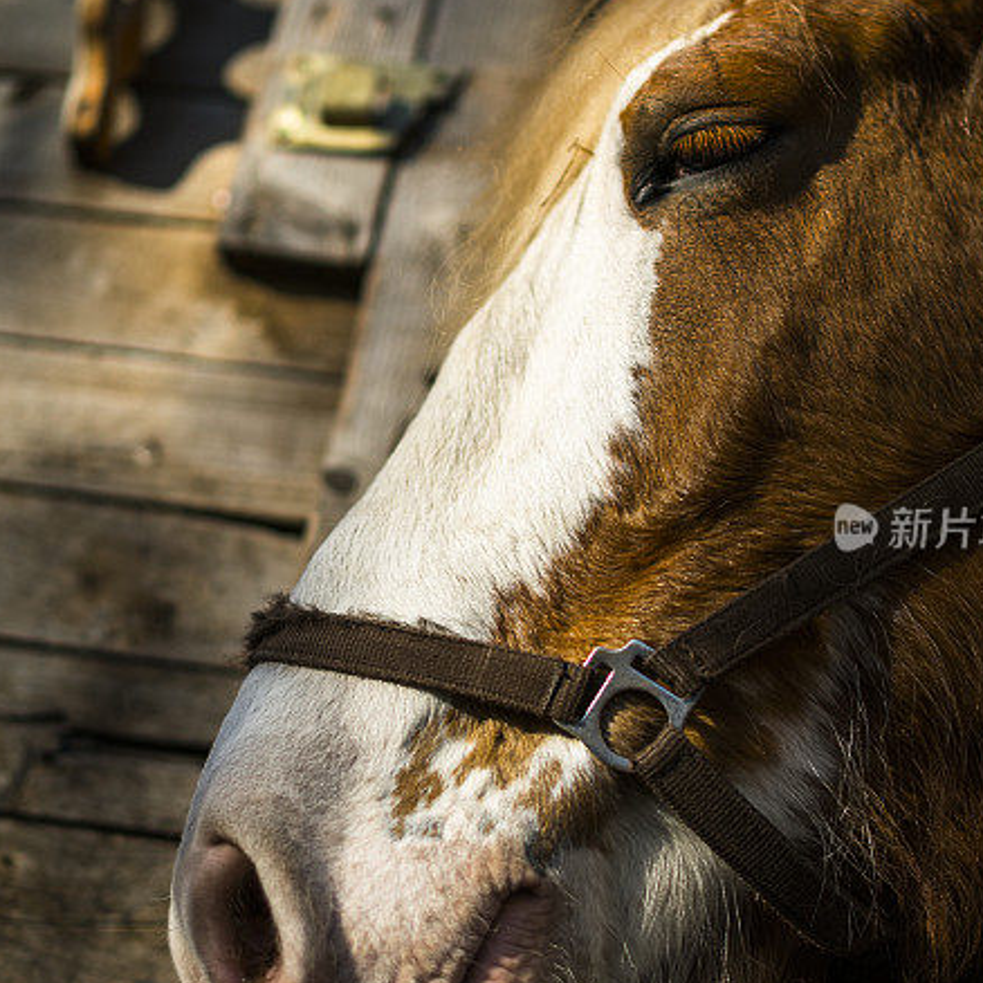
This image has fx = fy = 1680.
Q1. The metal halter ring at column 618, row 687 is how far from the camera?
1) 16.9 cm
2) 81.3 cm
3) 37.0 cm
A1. 2) 81.3 cm

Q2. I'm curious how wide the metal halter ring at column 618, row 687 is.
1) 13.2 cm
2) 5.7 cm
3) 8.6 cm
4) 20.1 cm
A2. 2) 5.7 cm

